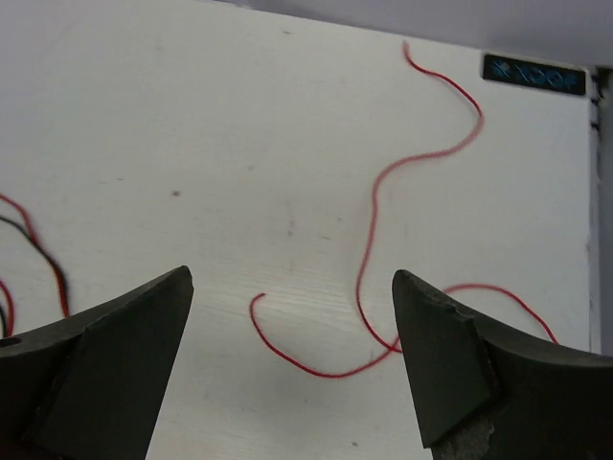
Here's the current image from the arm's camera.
Q1. how long the small dark label at pixel 501,69 is, in millimetres?
A1. approx. 109 millimeters

